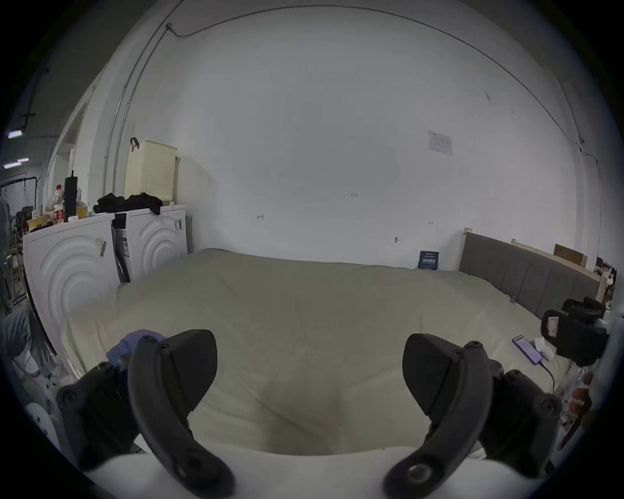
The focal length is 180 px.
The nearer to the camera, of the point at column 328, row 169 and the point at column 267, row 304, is the point at column 267, row 304.
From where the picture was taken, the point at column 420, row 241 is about 1.22 metres away.
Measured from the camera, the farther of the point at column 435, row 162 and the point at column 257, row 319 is the point at column 435, row 162.
